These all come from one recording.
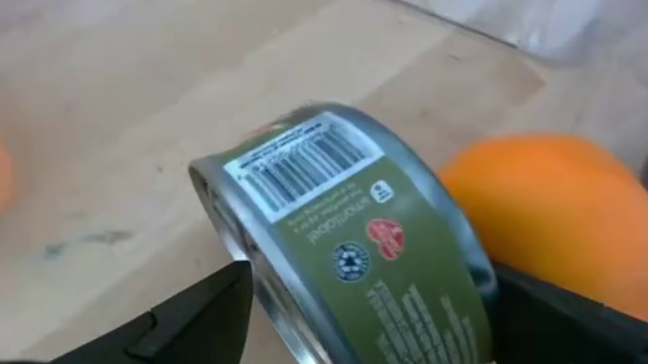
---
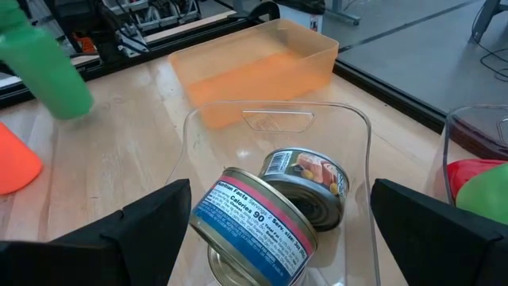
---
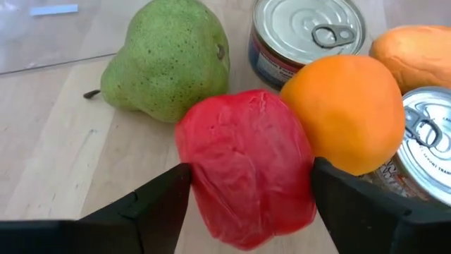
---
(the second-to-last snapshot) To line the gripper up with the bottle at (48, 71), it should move 12.9 in left and 0.9 in up.
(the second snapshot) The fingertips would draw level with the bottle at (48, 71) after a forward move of 11.9 in.
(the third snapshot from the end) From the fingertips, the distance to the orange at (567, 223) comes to 2.2 in.
